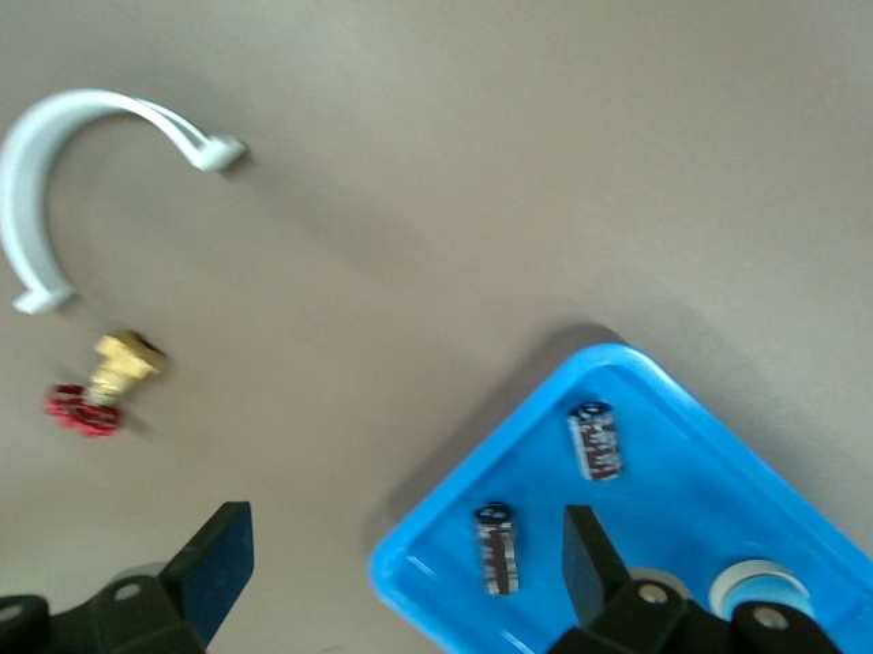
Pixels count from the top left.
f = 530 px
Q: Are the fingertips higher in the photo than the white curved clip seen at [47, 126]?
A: No.
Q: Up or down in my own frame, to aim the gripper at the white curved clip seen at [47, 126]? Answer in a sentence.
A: The gripper should go up.
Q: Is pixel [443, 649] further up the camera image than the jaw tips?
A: No.
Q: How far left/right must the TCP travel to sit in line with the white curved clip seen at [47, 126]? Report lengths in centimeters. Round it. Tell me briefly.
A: 25 centimeters left, more or less.
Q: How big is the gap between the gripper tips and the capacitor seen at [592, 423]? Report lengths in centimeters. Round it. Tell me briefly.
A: 21 centimeters in a straight line.
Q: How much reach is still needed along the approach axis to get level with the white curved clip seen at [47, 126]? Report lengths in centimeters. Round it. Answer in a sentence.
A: That'd be 20 centimeters.
